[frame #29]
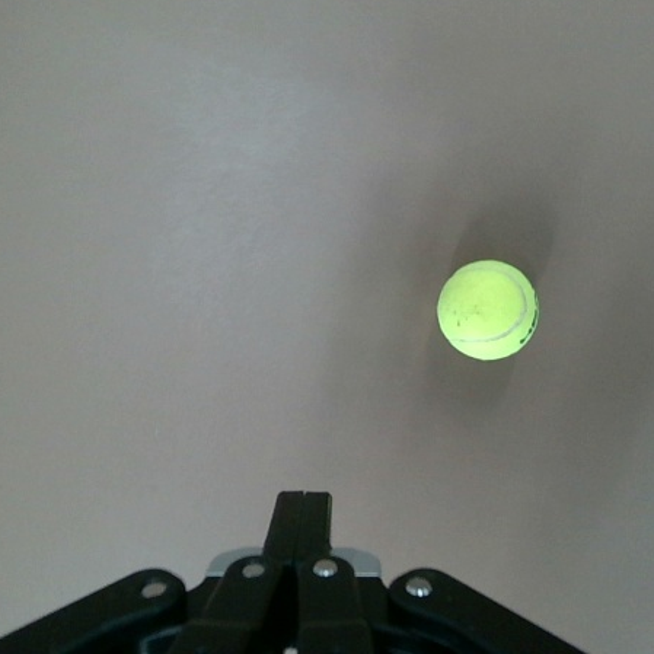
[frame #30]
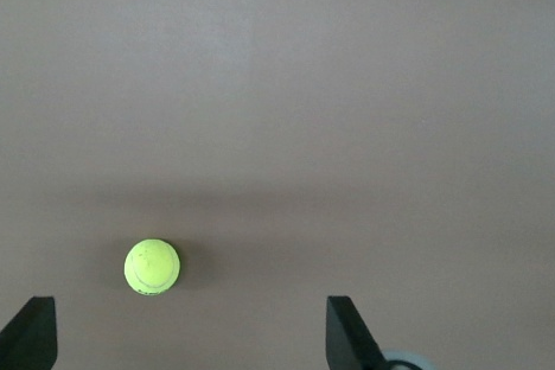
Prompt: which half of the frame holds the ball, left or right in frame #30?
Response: Left

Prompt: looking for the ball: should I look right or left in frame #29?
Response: Right

